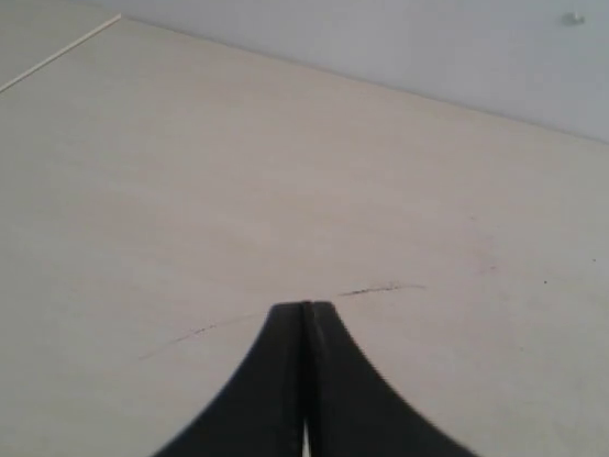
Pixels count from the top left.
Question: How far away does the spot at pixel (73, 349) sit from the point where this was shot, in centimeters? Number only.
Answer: 30.1

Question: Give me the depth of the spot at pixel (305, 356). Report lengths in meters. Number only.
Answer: 0.096

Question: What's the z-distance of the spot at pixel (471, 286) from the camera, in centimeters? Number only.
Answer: 40.1

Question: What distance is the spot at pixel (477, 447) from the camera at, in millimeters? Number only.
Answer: 302

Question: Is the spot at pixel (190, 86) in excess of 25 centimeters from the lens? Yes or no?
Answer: yes

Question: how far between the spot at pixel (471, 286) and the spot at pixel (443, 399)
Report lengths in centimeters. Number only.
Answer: 10.6

